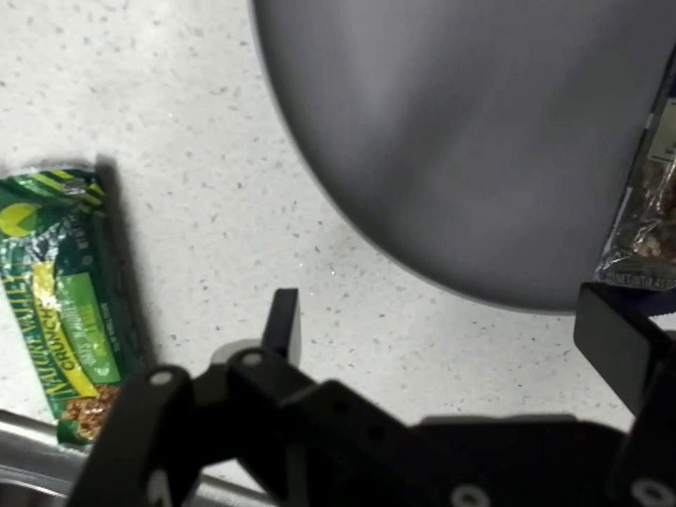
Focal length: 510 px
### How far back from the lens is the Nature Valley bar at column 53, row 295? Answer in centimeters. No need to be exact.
20 centimeters.

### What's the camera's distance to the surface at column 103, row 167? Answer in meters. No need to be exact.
0.21 meters.

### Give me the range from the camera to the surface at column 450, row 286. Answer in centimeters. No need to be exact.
22 centimeters.

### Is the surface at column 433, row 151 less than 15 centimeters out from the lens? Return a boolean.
False

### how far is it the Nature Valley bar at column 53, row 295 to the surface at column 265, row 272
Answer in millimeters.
85 millimeters.

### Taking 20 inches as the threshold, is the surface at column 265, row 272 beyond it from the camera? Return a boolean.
False

